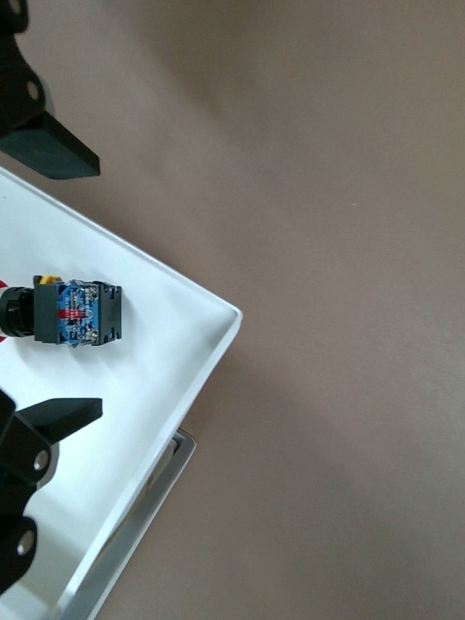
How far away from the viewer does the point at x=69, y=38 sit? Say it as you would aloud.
Three hundred ninety-one millimetres.
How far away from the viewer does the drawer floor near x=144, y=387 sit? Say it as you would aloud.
Two hundred twenty-seven millimetres.
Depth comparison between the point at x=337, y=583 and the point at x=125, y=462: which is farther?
The point at x=337, y=583.
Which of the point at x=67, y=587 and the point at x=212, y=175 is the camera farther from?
The point at x=212, y=175.
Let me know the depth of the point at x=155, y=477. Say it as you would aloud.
Three hundred forty-one millimetres.
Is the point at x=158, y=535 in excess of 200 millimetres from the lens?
Yes.
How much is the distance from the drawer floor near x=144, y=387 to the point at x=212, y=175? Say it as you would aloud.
Two hundred thirty-one millimetres.
